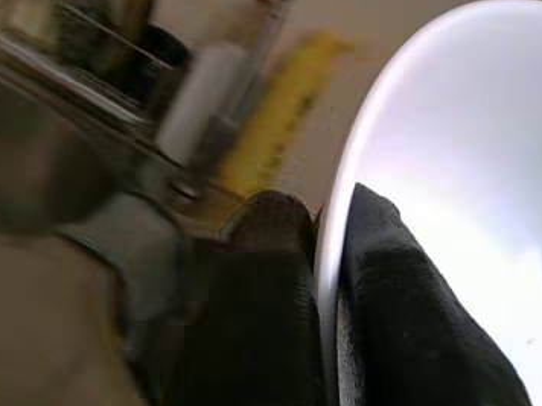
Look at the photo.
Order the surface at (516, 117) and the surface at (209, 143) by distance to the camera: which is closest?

surface at (516, 117)

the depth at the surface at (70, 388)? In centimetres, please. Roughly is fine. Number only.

23

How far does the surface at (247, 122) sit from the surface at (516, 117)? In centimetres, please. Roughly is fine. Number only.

49

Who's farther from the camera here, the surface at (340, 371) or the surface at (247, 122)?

surface at (247, 122)

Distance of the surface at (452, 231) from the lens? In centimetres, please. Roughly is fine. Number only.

15

